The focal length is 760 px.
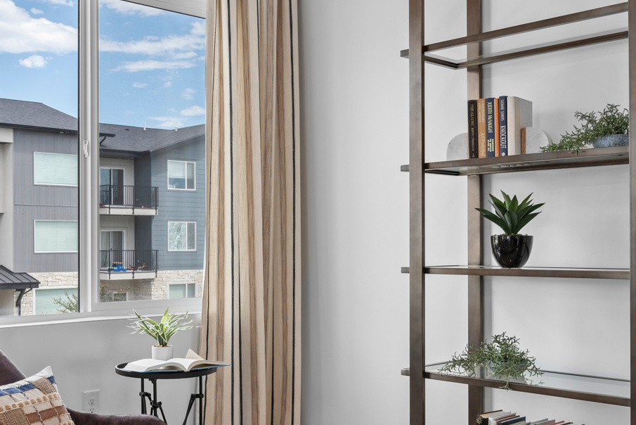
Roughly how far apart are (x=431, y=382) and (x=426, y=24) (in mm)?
1604

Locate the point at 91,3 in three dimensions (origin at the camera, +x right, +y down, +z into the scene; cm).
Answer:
(-101, -93, 337)

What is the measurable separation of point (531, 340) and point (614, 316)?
343 millimetres

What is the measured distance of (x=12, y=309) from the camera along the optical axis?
307 centimetres

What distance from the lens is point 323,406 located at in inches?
152

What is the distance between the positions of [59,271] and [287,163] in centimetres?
126

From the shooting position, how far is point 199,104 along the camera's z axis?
12.4ft

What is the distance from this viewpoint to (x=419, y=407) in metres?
2.99

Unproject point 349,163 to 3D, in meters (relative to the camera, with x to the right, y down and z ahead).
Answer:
(0.15, -0.24, 3.78)

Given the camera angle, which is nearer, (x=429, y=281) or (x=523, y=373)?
(x=523, y=373)

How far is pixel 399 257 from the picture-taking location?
358 centimetres

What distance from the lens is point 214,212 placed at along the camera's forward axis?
3.60m

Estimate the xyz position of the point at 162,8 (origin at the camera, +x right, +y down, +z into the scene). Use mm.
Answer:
(-751, -985, 3669)

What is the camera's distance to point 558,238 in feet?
9.99

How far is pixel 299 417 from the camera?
384cm

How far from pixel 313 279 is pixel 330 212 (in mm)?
367

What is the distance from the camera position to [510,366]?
283cm

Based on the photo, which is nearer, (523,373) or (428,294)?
(523,373)

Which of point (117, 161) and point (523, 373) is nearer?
point (523, 373)

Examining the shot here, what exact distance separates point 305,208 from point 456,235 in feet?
3.03

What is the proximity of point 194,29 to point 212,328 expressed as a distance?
58.4 inches
